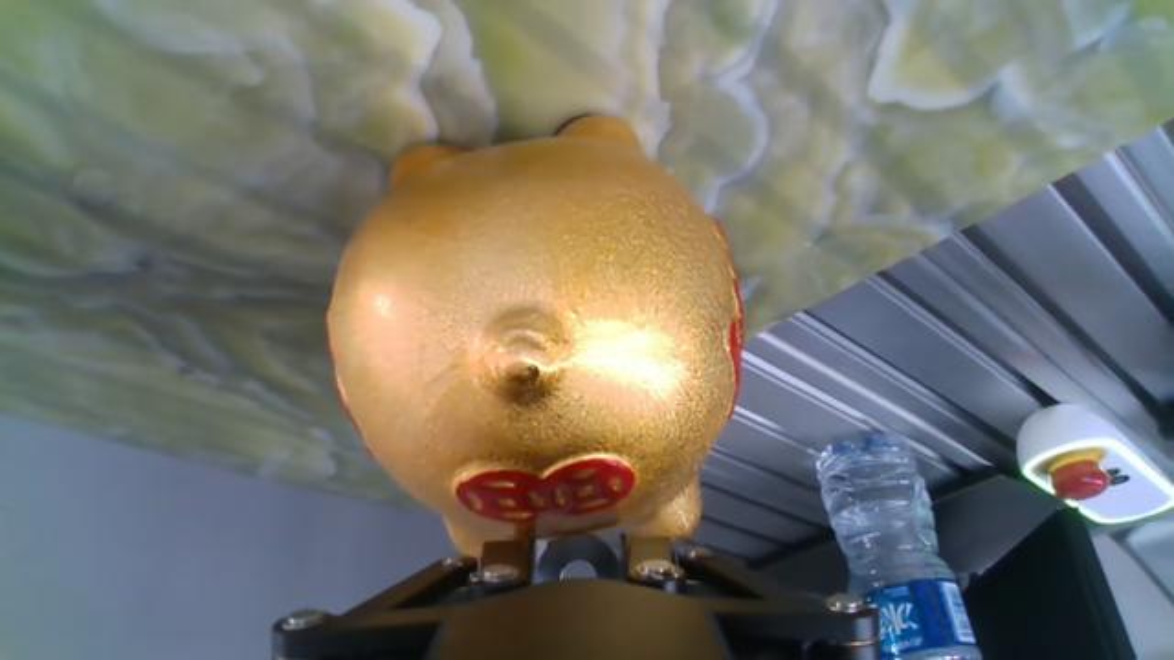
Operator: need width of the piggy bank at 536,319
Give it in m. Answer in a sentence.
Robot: The width across the piggy bank at 536,319 works out to 0.12m.
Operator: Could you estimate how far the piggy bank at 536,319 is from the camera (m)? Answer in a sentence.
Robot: From where the picture was taken, the piggy bank at 536,319 is about 0.21m away.
